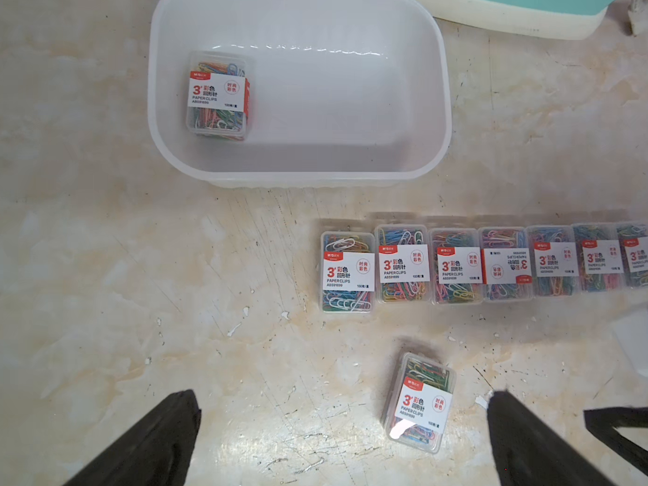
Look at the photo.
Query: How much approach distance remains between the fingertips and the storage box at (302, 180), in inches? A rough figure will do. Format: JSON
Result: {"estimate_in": 7}
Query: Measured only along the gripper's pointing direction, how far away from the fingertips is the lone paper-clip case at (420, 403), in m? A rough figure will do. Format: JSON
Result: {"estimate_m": 0.12}
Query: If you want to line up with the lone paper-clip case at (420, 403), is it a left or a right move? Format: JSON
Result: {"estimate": "right"}
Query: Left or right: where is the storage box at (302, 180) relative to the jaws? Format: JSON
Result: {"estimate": "left"}
